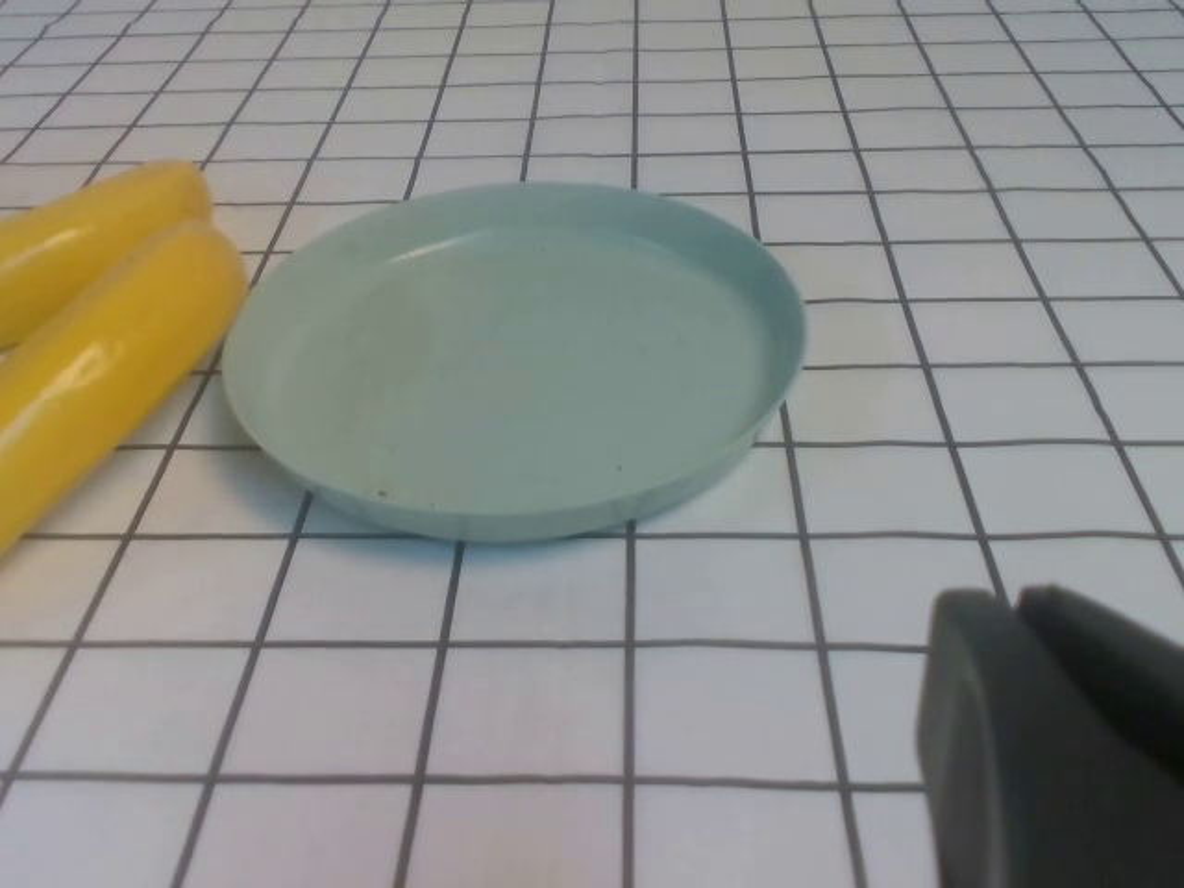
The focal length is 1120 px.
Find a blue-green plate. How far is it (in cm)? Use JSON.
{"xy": [520, 352], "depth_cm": 39.5}
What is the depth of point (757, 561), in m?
0.320
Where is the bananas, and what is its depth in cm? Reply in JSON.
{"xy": [111, 352], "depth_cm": 33.5}
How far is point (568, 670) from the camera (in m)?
0.294
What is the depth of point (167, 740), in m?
0.283
